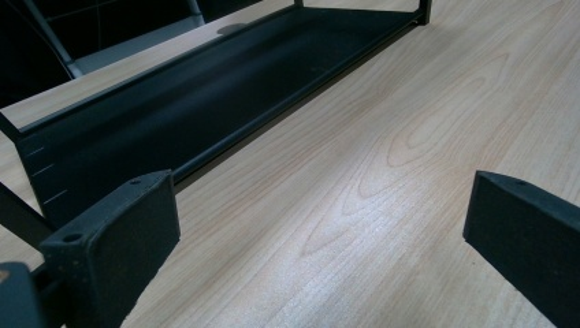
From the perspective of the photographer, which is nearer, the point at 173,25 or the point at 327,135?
the point at 327,135

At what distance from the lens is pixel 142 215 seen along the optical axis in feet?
0.246

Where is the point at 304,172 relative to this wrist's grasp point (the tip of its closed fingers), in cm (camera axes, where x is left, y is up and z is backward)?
(-0.2, 0.1, -14.1)

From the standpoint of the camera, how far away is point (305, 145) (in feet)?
0.927

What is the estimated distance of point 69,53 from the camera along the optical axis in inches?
46.56

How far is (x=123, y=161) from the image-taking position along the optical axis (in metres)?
0.286

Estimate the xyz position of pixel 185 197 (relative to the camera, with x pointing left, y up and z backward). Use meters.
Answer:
(0.091, -0.028, -0.257)

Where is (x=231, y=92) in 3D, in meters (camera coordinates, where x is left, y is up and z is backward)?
(0.070, 0.088, -0.358)

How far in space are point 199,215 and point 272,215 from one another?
6.2 cm

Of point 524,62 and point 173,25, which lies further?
point 173,25

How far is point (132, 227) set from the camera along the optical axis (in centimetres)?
7.1

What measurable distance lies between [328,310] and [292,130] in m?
0.182

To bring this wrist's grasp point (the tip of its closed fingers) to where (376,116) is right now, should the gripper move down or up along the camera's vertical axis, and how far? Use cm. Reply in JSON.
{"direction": "up", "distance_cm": 5.6}

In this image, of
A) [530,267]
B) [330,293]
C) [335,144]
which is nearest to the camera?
[530,267]

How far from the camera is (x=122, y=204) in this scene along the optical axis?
0.230 ft

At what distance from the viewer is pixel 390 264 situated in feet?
0.594

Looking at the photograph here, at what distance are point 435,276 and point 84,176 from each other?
30.5 centimetres

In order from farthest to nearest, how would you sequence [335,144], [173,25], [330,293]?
[173,25] > [335,144] > [330,293]

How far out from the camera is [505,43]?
1.214ft

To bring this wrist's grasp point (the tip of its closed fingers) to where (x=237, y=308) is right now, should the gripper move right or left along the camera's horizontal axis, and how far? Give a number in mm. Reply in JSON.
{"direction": "left", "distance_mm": 41}

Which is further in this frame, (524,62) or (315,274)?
(524,62)

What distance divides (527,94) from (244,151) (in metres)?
0.279

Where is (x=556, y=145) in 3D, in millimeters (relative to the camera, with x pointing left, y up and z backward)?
(-207, 15, -229)

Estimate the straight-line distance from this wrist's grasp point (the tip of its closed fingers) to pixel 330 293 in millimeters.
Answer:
93

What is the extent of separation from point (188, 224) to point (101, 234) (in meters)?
0.180

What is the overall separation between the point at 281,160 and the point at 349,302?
5.48 inches

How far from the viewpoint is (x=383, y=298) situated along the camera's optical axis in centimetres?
16.7
